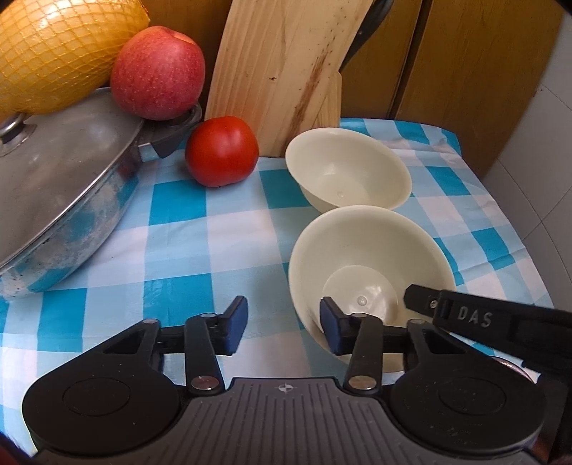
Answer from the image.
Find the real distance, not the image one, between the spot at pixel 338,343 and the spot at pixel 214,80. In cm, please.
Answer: 23.8 centimetres.
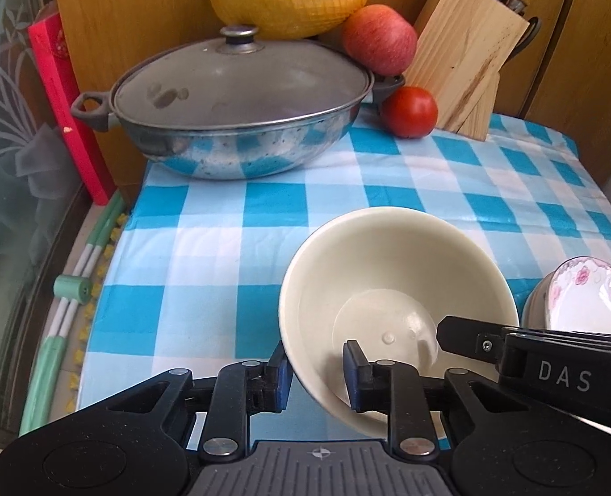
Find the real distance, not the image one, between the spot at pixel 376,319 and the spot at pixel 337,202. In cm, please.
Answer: 15.1 centimetres.
